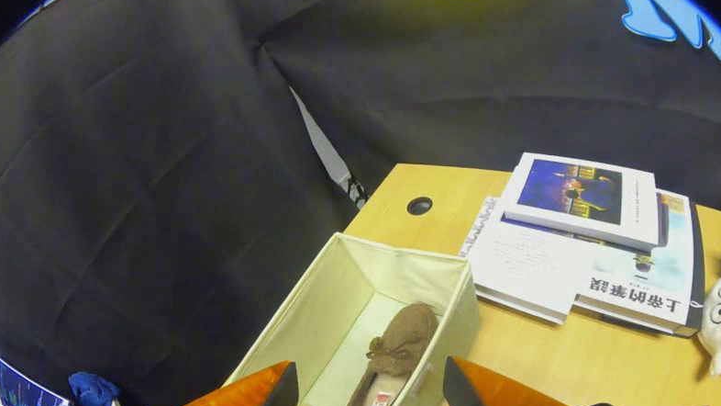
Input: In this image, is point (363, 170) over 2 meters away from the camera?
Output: no
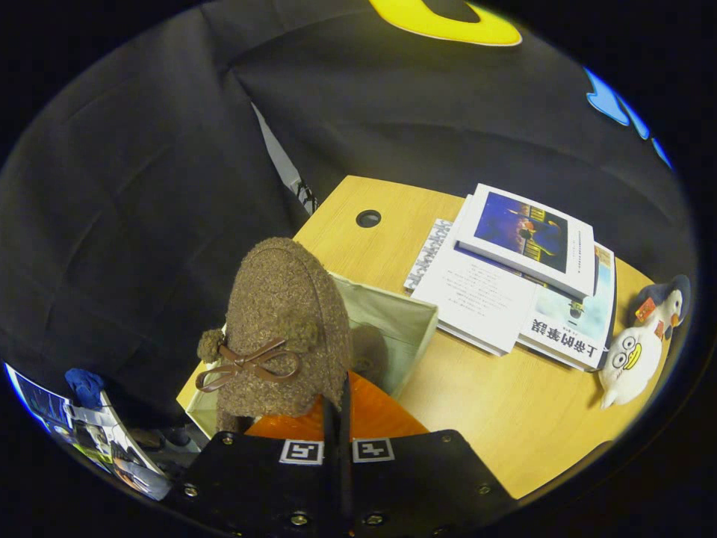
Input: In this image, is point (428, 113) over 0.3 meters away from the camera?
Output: yes
